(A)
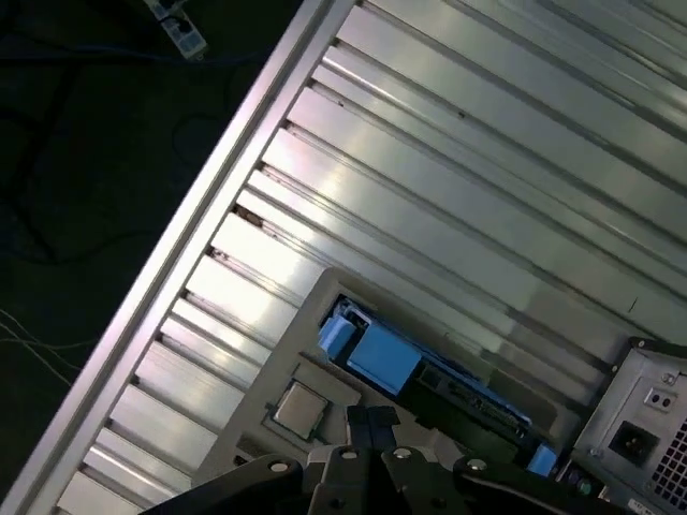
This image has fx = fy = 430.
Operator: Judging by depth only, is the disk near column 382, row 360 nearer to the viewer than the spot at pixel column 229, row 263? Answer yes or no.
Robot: yes
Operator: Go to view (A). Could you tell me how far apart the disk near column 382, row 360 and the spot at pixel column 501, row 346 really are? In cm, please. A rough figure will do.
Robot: That's roughly 20 centimeters.
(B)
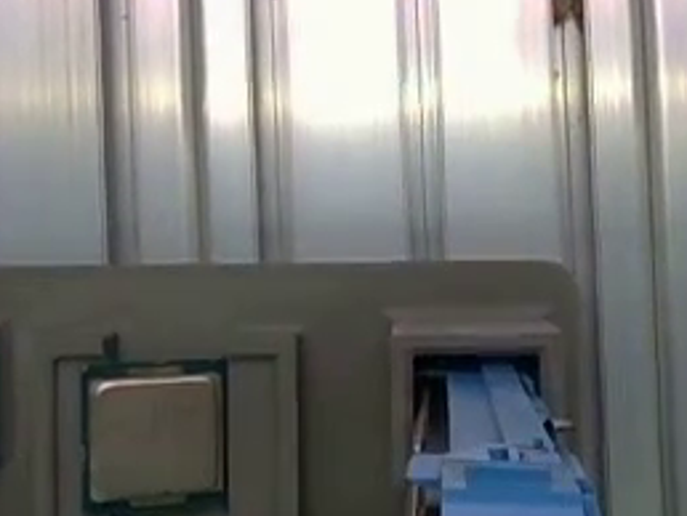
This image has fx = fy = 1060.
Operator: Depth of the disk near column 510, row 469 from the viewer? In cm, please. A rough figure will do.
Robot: The camera is 15 centimeters from the disk near column 510, row 469.
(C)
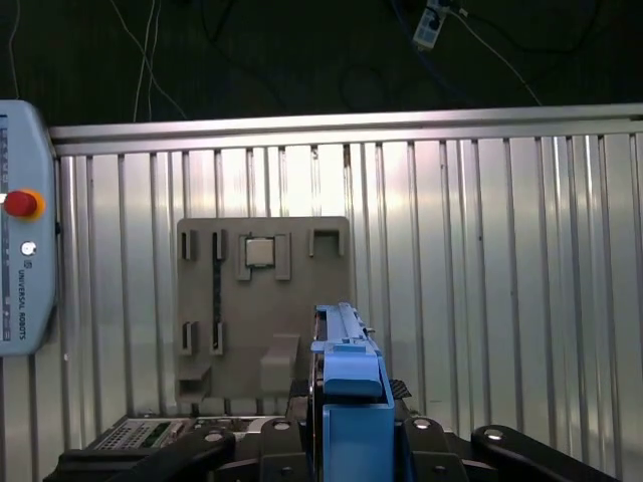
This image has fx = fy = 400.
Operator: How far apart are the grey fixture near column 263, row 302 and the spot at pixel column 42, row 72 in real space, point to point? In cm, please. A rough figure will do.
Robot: About 138 centimeters, straight-line.
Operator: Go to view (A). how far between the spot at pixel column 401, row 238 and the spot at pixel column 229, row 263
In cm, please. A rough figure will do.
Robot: 14 centimeters
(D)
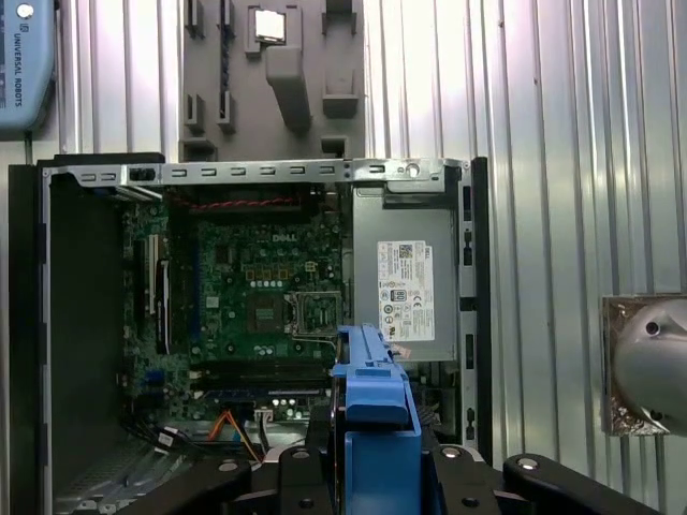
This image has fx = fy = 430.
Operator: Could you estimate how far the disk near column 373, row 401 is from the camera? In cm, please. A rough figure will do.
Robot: Depth: 12 centimeters.
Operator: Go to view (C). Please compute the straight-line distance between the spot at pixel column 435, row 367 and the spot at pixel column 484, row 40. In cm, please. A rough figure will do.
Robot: Just about 126 centimeters.
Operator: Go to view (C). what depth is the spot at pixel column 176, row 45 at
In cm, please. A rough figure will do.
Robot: Looks like 133 centimeters.
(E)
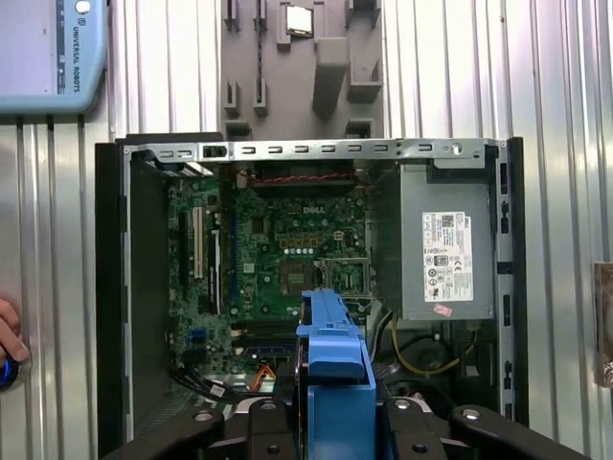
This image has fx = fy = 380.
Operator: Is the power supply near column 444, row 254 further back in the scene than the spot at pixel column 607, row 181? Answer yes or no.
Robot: no
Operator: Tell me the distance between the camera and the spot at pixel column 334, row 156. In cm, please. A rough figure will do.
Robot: That's 32 centimeters.
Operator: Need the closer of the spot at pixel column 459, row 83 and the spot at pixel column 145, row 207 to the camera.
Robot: It looks like the spot at pixel column 145, row 207 is nearer.
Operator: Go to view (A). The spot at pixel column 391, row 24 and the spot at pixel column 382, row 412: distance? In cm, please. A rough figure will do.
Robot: It comes to 32 centimeters.
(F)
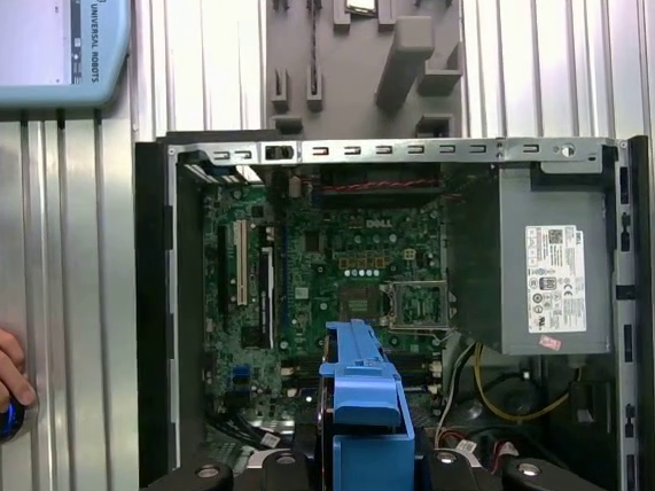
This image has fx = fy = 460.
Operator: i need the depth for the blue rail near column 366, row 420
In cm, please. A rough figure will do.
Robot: It's about 12 centimeters away.
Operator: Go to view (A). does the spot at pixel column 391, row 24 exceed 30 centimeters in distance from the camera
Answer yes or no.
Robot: yes
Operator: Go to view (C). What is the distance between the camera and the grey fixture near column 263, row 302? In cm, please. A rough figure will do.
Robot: Close to 48 centimeters.
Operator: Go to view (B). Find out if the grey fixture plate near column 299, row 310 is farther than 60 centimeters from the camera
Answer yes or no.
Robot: no
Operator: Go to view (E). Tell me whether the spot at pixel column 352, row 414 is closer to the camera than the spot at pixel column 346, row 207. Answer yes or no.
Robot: yes
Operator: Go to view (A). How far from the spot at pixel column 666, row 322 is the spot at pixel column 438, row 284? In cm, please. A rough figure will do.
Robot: I'd say 19 centimeters.
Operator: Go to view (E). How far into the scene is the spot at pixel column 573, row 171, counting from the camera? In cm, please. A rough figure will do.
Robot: It's about 50 centimeters away.
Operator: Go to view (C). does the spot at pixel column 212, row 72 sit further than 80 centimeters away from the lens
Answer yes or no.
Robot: yes
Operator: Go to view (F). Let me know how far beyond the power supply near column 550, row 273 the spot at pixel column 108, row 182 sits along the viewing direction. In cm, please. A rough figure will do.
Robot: 16 centimeters behind.
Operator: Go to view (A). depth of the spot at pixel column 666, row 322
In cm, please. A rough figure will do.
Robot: Estimated at 35 centimeters.
